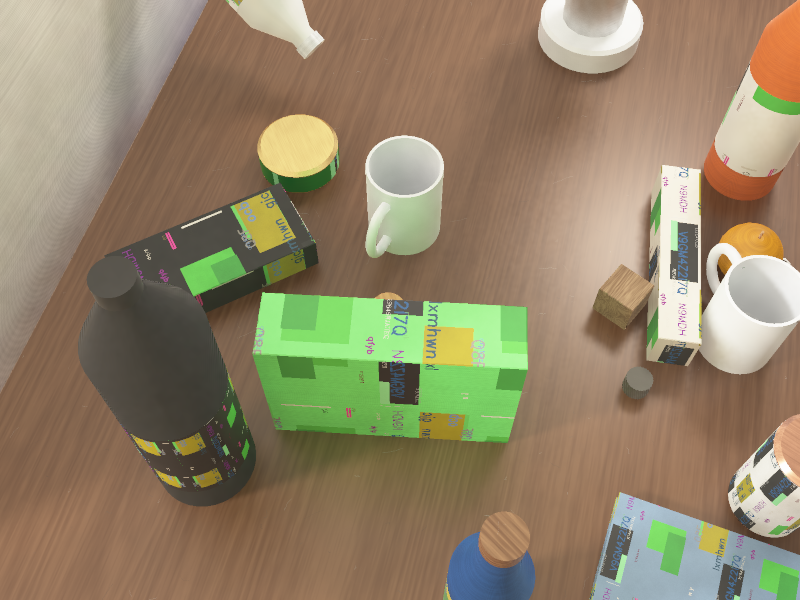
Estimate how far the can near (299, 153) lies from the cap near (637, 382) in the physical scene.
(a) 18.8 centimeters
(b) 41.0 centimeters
b

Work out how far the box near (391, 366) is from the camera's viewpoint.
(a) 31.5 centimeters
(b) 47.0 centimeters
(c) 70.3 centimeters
c

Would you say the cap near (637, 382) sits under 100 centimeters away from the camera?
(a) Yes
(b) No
a

